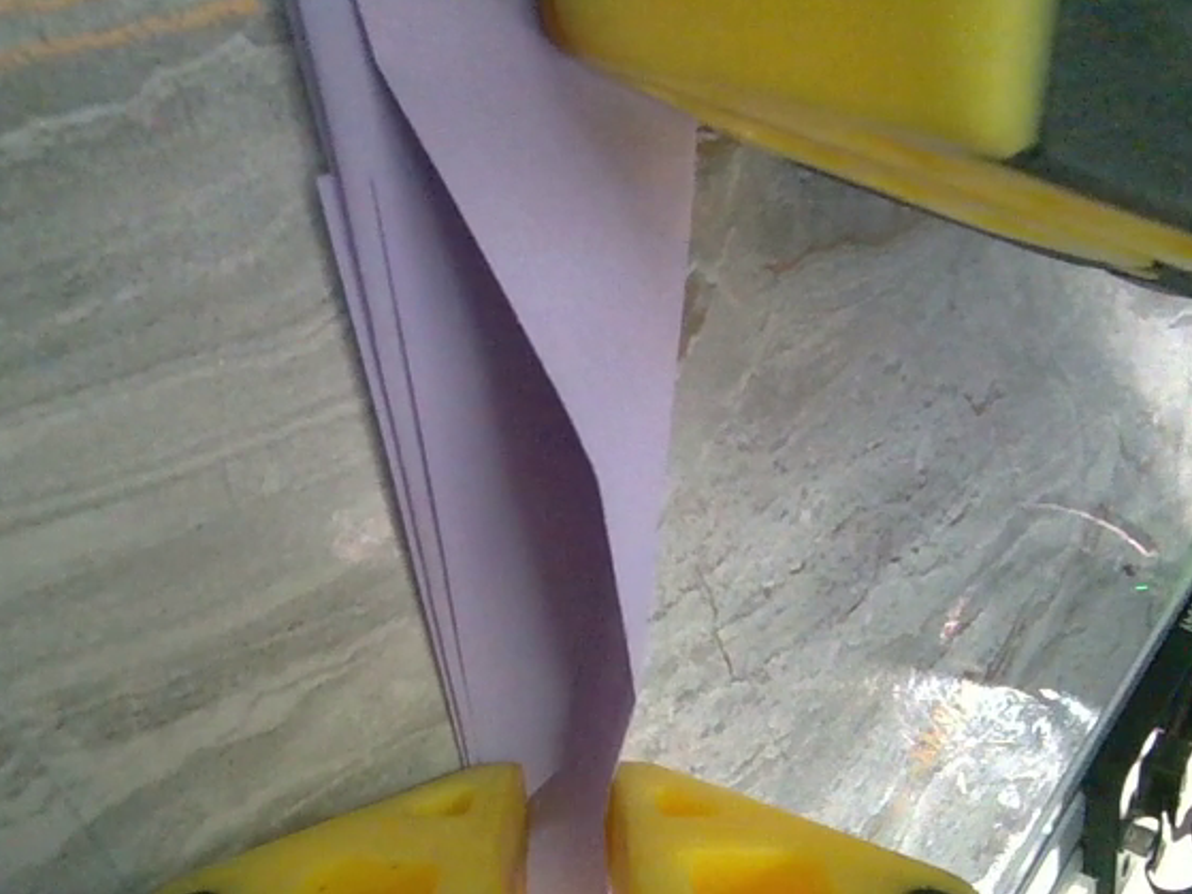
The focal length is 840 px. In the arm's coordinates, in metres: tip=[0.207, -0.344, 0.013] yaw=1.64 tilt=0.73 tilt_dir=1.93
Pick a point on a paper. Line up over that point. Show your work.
Paper: at (508, 193)
Spot straight below the gripper: (553, 806)
Gap right in the image ≈ -0.006 m
Gap up in the image ≈ 0.065 m
Image right, in the arm's axes = (cos(yaw), sin(yaw)) = (cos(1.64), sin(1.64)) = (-0.069, 0.998)
Image up, in the arm's axes = (-sin(yaw), cos(yaw)) = (-0.998, -0.069)
Move = gap right · image right + gap up · image up = -0.006 · (-0.069, 0.998) + 0.065 · (-0.998, -0.069) = (-0.064, -0.010) m
New position = tip + move = (0.207, -0.344) + (-0.064, -0.010) = (0.143, -0.354) m
Length of the move = √((-0.064)² + (-0.010)²) = 0.065 m
Lined up already (within 0.02 m)? 0.065 ≥ 0.02, so no
